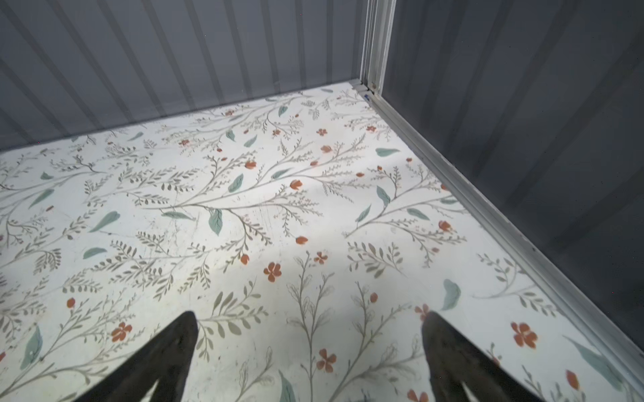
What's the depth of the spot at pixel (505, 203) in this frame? ~10.5 inches
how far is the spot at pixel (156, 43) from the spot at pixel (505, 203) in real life ~21.4 inches
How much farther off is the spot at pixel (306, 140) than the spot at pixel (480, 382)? ~10.3 inches
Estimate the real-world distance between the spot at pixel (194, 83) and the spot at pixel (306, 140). ~10.0 inches
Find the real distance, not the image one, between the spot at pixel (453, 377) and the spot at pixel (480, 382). ~0.7 inches
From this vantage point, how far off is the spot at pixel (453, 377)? ~3.2 inches
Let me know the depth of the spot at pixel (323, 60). ~17.7 inches
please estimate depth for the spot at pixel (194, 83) ~16.3 inches
